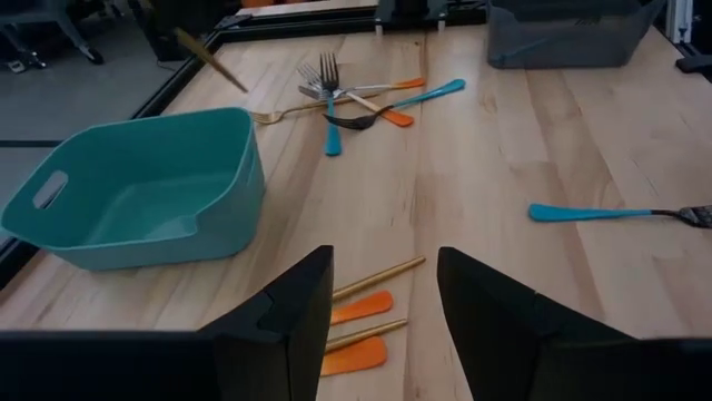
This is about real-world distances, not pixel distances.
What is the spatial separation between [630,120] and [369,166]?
0.292 m

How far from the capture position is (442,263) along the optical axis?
0.103 m

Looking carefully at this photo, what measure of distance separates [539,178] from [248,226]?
28.2 cm

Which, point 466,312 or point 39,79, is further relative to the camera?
point 39,79

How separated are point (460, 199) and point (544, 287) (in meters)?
0.109

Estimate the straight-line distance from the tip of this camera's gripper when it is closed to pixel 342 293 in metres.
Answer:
0.189

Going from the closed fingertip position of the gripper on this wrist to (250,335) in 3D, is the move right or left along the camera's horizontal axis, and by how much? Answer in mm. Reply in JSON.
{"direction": "left", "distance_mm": 27}

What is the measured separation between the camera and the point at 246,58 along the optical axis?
25.01 inches

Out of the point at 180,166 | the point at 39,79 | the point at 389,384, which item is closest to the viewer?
the point at 389,384

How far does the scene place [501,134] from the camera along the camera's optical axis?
40.6 centimetres

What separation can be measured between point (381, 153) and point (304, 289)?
34.4cm

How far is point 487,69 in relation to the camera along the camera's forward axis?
50.6 cm

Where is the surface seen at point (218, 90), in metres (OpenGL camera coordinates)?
(-0.220, 0.178, -0.565)

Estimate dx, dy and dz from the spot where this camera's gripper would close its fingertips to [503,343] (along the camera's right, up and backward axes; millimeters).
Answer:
(18, -8, 40)

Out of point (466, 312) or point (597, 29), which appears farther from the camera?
point (597, 29)

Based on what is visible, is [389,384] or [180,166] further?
[180,166]

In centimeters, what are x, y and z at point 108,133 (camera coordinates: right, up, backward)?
(-26.1, 7.4, -37.2)

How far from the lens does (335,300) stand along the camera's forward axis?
0.947 ft

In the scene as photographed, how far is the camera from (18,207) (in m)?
0.306

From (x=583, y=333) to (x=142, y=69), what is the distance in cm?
351.8

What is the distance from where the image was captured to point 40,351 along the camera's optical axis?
1.34 inches

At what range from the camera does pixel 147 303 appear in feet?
1.013

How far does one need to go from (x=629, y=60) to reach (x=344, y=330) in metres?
0.502

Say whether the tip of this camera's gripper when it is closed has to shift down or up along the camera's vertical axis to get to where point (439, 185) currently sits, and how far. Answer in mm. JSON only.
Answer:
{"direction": "up", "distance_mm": 38}

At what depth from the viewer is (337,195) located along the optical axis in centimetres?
37.1

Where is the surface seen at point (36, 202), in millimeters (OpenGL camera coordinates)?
(-302, 2, -334)

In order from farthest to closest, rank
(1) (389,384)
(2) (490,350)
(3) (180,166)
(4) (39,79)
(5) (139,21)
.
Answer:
(4) (39,79) > (5) (139,21) > (3) (180,166) > (1) (389,384) > (2) (490,350)
